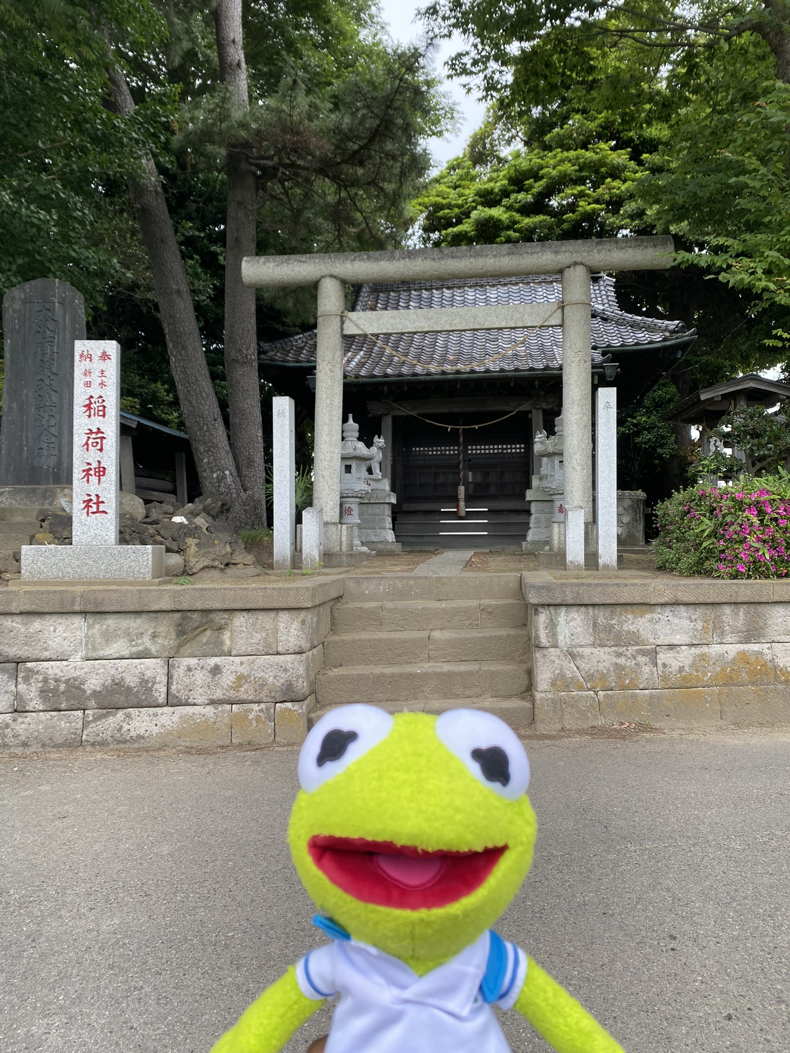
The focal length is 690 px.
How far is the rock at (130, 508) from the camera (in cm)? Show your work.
Endpoints: (118, 491), (140, 521)
True size ≈ 39.8 cm
Size in pixels = √((140 - 118)² + (521 - 491)²) = 37 px
Depth = focal length · true size / size in pixels = 690 · 39.8 / 37 = 742.2 cm
